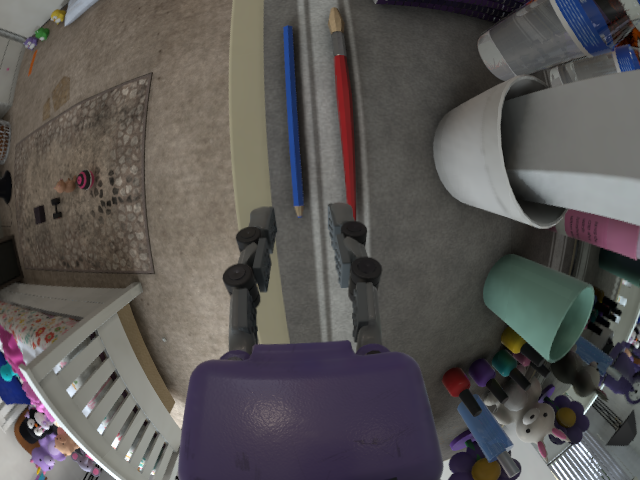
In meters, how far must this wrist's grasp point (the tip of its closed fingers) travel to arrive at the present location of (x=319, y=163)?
0.074

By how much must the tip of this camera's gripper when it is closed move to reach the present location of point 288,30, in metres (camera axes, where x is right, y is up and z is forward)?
(-0.016, 0.164, 0.014)

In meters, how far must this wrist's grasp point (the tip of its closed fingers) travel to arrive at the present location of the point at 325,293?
0.092

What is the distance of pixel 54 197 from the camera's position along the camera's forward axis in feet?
2.887

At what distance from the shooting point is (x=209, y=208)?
3.261 ft

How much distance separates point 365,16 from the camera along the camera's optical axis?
0.149m

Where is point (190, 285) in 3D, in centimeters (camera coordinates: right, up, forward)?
(-63.9, -22.4, 107.2)

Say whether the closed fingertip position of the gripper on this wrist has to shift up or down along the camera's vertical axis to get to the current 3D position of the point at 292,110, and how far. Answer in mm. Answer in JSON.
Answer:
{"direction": "up", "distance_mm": 91}

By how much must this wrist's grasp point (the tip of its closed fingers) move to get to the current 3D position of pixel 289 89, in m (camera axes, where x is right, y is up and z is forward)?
(-0.013, 0.108, 0.028)

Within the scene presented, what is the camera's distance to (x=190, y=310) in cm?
110.4

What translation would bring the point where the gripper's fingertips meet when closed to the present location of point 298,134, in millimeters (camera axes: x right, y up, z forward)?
(-6, 73, 38)

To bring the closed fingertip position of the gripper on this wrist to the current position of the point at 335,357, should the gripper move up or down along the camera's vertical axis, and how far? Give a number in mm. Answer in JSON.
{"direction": "down", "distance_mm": 35}

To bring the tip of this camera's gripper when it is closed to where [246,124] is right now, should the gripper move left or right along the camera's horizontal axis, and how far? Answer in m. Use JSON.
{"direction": "left", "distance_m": 0.048}

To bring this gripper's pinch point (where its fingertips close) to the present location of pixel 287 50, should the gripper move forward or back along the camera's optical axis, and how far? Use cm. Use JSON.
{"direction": "forward", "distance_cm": 1.9}

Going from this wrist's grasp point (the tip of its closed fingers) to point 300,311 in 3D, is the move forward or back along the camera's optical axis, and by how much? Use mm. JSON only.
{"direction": "forward", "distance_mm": 78}

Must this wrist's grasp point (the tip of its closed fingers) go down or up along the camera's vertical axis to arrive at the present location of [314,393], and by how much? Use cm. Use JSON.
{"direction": "down", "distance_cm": 3.9}

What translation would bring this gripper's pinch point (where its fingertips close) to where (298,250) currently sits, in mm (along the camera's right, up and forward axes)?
(-8, -13, 65)

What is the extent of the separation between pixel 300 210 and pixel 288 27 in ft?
0.508
